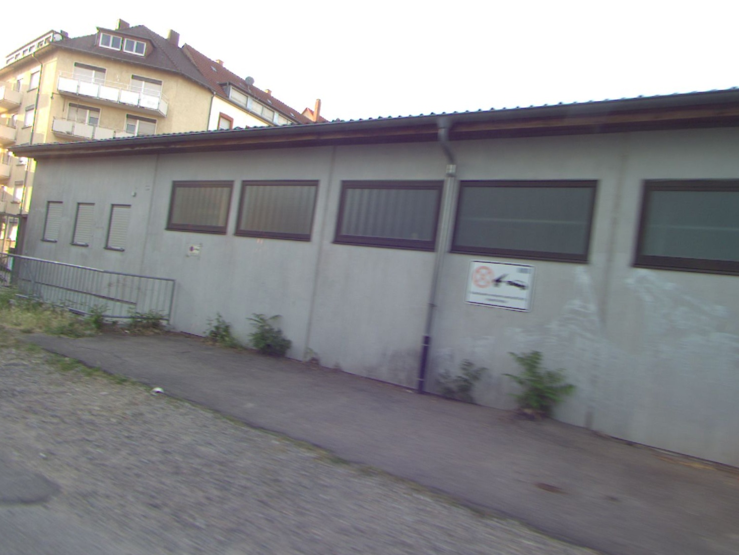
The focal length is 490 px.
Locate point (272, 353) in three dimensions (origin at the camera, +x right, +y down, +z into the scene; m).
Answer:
(-1.68, 1.27, 8.52)

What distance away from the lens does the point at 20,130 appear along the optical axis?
39.5 m

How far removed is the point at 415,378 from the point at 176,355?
3737 millimetres

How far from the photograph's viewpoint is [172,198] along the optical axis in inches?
421

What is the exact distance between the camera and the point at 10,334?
24.5 ft

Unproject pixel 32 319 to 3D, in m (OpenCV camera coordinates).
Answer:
(-5.66, 0.69, 8.34)

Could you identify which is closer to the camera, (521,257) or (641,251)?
(641,251)

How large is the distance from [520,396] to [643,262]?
86.0 inches

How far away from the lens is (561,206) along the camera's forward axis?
6348 millimetres

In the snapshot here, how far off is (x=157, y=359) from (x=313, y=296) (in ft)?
8.43

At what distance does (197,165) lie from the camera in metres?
10.3

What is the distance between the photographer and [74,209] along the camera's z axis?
500 inches

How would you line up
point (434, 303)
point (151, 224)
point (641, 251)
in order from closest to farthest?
point (641, 251) < point (434, 303) < point (151, 224)

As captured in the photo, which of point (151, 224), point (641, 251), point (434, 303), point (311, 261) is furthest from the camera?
point (151, 224)

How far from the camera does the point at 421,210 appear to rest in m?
7.42

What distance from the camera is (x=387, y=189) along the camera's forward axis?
7.77 m

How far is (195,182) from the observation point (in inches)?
404

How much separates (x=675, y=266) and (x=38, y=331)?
30.6ft

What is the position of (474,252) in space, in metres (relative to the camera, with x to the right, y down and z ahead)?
(1.48, -0.33, 6.87)

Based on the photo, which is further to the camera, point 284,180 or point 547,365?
point 284,180

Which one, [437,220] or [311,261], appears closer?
[437,220]

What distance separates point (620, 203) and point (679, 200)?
61cm

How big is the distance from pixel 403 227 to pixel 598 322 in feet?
10.1
